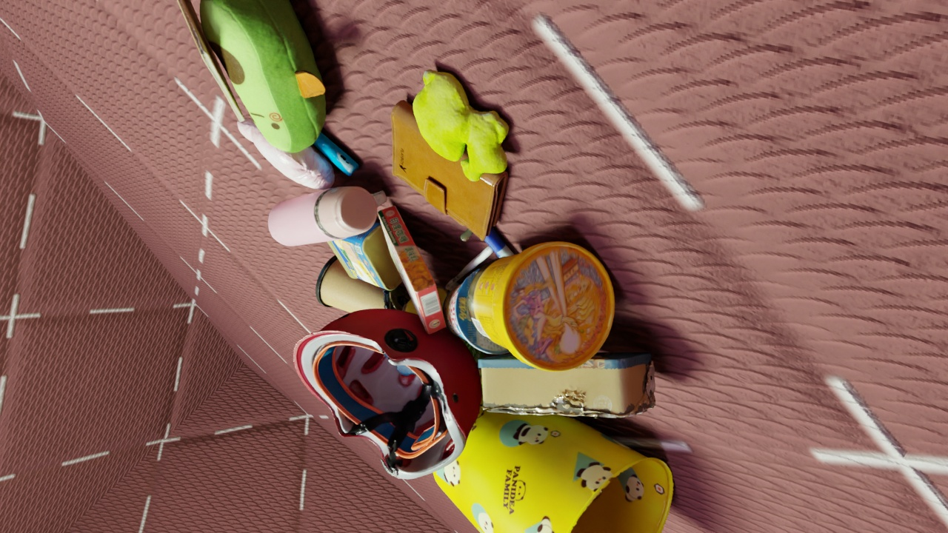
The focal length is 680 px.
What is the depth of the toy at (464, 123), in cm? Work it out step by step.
Edge pixels: (418, 93), (506, 169)
True size across the line of sight ≈ 10.3 cm
Size in pixels = √((506 − 418)² + (169 − 93)²) = 116 px
Depth = focal length × true size / size in pixels = 680 × 10.3 / 116 = 60.4 cm
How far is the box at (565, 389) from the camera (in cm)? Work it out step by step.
Edge pixels: (481, 385), (655, 385)
True size across the line of sight ≈ 17.9 cm
Size in pixels = 655 − 481 = 174 px
Depth = focal length × true size / size in pixels = 680 × 17.9 / 174 = 70.0 cm
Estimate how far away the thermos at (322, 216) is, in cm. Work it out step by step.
Edge pixels: (267, 226), (378, 206)
True size across the line of sight ≈ 14.6 cm
Size in pixels = √((378 − 267)² + (226 − 206)²) = 113 px
Depth = focal length × true size / size in pixels = 680 × 14.6 / 113 = 87.9 cm
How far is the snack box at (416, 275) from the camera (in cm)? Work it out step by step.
Edge pixels: (382, 204), (441, 329)
True size across the line of sight ≈ 16.9 cm
Size in pixels = √((441 − 382)² + (329 − 204)²) = 138 px
Depth = focal length × true size / size in pixels = 680 × 16.9 / 138 = 83.3 cm
